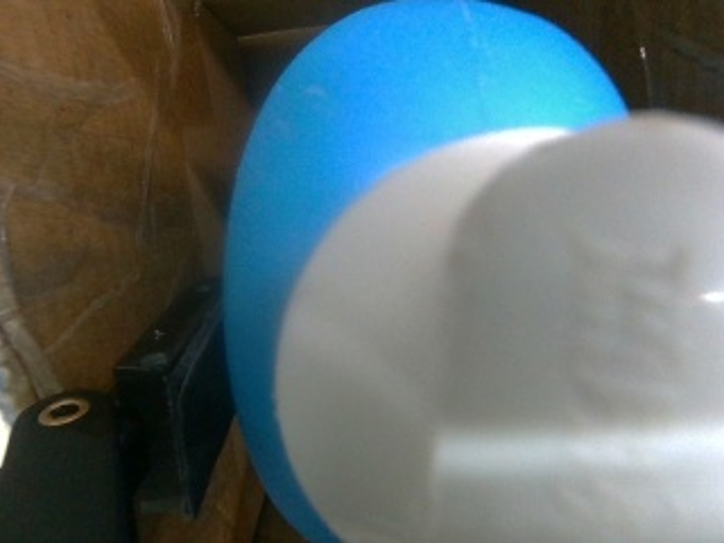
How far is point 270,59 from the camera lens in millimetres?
194

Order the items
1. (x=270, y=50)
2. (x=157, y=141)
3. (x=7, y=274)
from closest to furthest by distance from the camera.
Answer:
1. (x=7, y=274)
2. (x=157, y=141)
3. (x=270, y=50)

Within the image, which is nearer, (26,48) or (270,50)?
(26,48)

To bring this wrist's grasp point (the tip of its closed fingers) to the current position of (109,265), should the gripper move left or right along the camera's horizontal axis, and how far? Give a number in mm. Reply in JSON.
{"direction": "left", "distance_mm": 50}

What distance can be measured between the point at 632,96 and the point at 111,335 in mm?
99

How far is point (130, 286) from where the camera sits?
0.270 feet

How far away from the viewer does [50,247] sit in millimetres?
68

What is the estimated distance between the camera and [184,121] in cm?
11.9

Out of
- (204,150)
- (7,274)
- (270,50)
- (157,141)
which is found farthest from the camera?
(270,50)

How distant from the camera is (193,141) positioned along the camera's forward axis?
0.123 meters

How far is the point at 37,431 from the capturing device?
0.189 ft

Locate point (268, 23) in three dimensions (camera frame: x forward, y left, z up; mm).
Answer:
(176, 34, 89)

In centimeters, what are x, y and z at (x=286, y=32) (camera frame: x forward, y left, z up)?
(18.7, 2.9, 9.2)

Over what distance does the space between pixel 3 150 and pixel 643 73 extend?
0.329 ft

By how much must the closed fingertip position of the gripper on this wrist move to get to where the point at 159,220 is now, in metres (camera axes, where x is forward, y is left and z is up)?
(-0.013, 0.049, 0.018)

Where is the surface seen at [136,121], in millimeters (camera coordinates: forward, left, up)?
(95, 44, 30)

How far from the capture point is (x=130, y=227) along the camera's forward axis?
0.089m

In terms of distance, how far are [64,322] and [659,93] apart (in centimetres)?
10.0

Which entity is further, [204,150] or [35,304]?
[204,150]

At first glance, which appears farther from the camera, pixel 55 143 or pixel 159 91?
pixel 159 91

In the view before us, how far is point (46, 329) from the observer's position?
0.066 metres

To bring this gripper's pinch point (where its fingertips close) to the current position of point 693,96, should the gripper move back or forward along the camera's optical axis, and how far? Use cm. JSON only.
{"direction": "back", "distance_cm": 3.8}

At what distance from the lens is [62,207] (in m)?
0.071

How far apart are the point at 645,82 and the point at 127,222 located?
9.6 cm

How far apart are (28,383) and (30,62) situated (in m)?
0.044

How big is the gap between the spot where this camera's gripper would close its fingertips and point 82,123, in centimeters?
7.1
